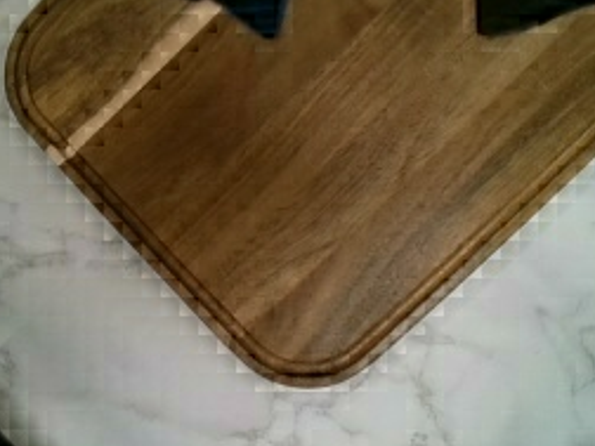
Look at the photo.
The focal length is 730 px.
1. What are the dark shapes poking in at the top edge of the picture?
Probably the gripper's fingertips
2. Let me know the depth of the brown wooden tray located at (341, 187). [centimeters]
44.4
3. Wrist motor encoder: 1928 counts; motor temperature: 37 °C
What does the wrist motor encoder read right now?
The wrist motor encoder reads 1928 counts.
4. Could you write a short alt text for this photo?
A close view of a wooden board's rounded corner on a white, grey-veined marble-look surface.
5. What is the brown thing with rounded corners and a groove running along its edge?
A wooden cutting board
